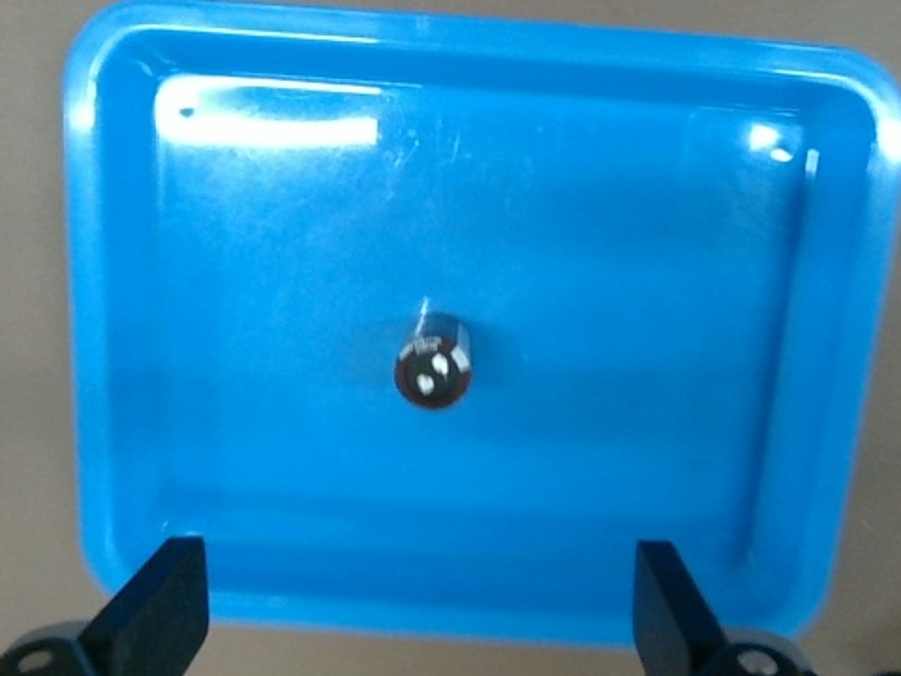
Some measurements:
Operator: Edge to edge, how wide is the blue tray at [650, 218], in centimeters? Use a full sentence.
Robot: Measured across, the blue tray at [650, 218] comes to 33.2 cm.
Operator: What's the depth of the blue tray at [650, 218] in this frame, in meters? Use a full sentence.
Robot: Measured from the camera, the blue tray at [650, 218] is 0.321 m away.
